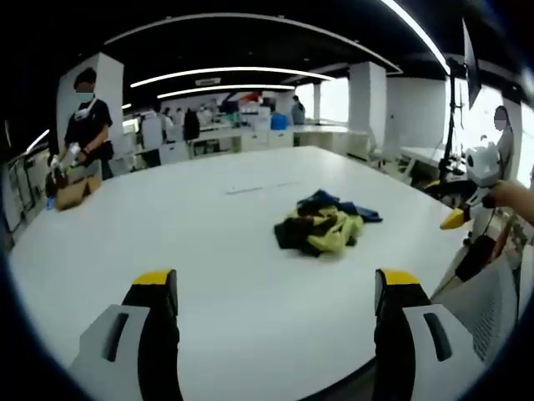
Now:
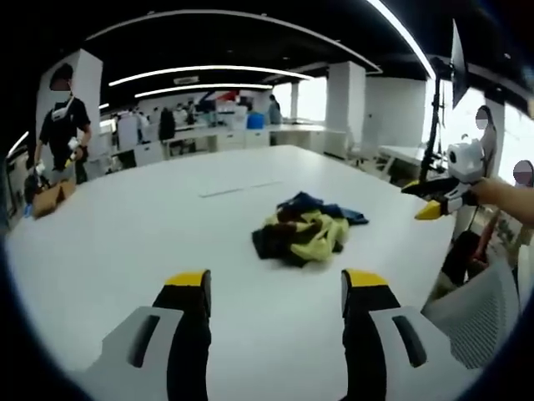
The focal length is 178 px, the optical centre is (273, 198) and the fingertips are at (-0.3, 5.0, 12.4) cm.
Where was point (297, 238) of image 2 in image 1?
[314, 231]
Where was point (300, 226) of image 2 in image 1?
[317, 220]
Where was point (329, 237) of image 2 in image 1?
[343, 231]
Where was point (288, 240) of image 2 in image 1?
[306, 232]
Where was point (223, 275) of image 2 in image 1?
[242, 265]
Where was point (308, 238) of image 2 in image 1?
[324, 231]
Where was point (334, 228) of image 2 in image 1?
[348, 223]
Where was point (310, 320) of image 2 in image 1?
[323, 304]
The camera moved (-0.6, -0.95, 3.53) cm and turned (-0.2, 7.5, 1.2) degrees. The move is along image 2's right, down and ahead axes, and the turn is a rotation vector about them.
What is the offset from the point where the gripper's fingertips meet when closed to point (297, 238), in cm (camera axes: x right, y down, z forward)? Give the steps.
Match in image 1: (314, 231)
Lens distortion: small
With the camera's turn undone = (314, 231) rotated by (0.2, -7.5, -1.2) degrees = (291, 229)
Shift in y = 229 − 238 = -9 px, too small to triangulate
Depth by eye ≈ 30.7 cm
Right of the camera ≈ 4.2 cm
Down from the camera ≈ 7.2 cm
From the fingertips = (right, down, depth) − fingertips = (4.2, 7.2, 30.7) − (-0.3, 5.0, 12.4) = (4.5, 2.2, 18.3) cm
Between the fingers? no
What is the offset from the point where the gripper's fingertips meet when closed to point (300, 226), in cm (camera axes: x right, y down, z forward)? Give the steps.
Match in image 1: (317, 220)
Lens distortion: small
With the camera's turn undone = (317, 220) rotated by (0.2, -7.5, -1.2) degrees = (293, 218)
Shift in y = 218 − 226 = -8 px, too small to triangulate
Depth by eye ≈ 31.1 cm
Right of the camera ≈ 4.8 cm
Down from the camera ≈ 5.1 cm
From the fingertips = (right, down, depth) − fingertips = (4.8, 5.1, 31.1) − (-0.3, 5.0, 12.4) = (5.1, 0.1, 18.7) cm
Between the fingers? no
